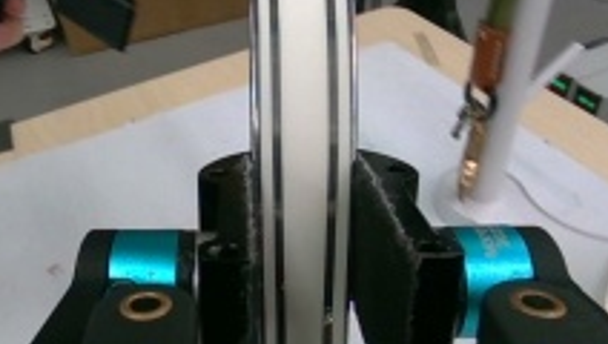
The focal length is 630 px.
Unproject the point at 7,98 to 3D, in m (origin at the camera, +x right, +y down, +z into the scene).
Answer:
(-0.838, -0.207, 1.681)

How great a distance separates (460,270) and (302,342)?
0.028m

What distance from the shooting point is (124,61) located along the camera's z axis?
1.823 metres

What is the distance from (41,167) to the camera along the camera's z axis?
1.522 ft

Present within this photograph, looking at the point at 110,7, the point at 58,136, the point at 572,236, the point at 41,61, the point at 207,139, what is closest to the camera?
the point at 110,7

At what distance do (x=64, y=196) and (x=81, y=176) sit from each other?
0.077 ft

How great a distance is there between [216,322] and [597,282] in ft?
1.129

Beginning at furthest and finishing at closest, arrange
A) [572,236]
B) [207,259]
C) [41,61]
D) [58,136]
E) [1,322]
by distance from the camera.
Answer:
[41,61] > [58,136] > [572,236] > [1,322] > [207,259]

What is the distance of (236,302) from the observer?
0.244 feet

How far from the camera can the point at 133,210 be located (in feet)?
1.403

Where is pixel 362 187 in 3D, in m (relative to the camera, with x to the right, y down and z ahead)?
(0.008, 0.002, 0.091)

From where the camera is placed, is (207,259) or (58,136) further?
(58,136)

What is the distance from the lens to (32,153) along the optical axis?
0.505 meters

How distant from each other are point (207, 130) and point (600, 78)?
1.247 m

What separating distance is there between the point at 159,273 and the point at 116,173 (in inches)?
15.93

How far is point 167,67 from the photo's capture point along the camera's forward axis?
5.871 ft

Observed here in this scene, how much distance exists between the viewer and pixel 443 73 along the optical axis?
23.65 inches

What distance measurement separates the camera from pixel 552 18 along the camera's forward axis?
204.7 centimetres

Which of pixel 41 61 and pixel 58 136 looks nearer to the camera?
pixel 58 136

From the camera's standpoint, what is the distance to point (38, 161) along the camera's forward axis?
47.0 cm

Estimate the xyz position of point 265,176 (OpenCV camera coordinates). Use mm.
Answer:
(-6, 1, 89)

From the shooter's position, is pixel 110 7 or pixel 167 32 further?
pixel 167 32
